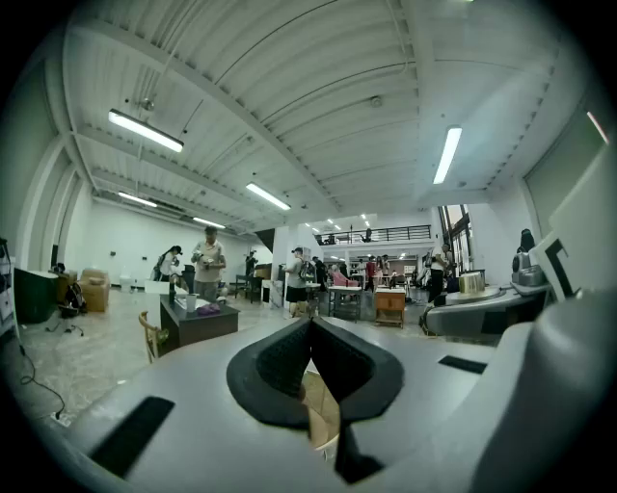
Operator: Which object, the spot at pixel column 283, row 265 or the spot at pixel column 414, row 319, has more distance to the camera?
(A) the spot at pixel column 283, row 265
(B) the spot at pixel column 414, row 319
Robot: (A) the spot at pixel column 283, row 265
Operator: Need depth of the spot at pixel column 302, row 295 from the camera.
(A) 1.50 meters
(B) 2.19 meters
(C) 3.20 meters
(D) 4.67 meters
Robot: (C) 3.20 meters
Operator: Which has the lower depth value, the spot at pixel column 282, row 276 or the spot at pixel column 246, row 139?
(A) the spot at pixel column 282, row 276
(B) the spot at pixel column 246, row 139
Robot: (B) the spot at pixel column 246, row 139
Operator: Between the spot at pixel column 350, row 154 and the spot at pixel column 240, row 213, which is nearer the lens?
(A) the spot at pixel column 240, row 213
(B) the spot at pixel column 350, row 154
Robot: (B) the spot at pixel column 350, row 154
Operator: Can you measure the spot at pixel column 246, row 139 to the spot at pixel column 302, row 295?
(A) 3.12 meters
(B) 4.82 meters
Robot: (A) 3.12 meters
Operator: How far is the spot at pixel column 282, row 276 to the spot at pixel column 350, row 154?
(A) 3.90 meters
(B) 7.34 meters
(C) 2.07 meters
Robot: (A) 3.90 meters
Operator: I need the actual distance from the spot at pixel column 283, row 265 to the spot at pixel column 240, row 213, not the on-screen one.
(A) 1.02 meters
(B) 0.46 meters
(C) 0.21 meters
(D) 2.25 meters
Robot: (D) 2.25 meters
